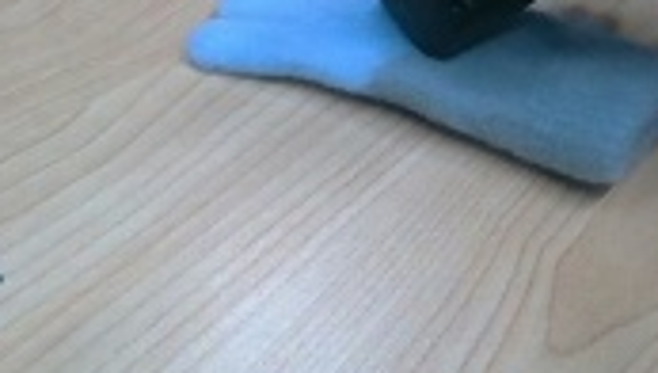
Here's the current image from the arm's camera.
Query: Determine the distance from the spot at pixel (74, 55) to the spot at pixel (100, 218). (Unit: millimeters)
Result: 70 mm
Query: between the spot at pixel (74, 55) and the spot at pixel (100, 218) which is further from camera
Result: The spot at pixel (74, 55)
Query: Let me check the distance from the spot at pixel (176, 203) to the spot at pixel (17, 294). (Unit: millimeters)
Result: 40 mm
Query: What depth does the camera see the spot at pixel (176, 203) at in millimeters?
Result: 190 mm
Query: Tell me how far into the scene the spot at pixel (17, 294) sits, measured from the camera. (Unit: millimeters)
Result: 169 mm
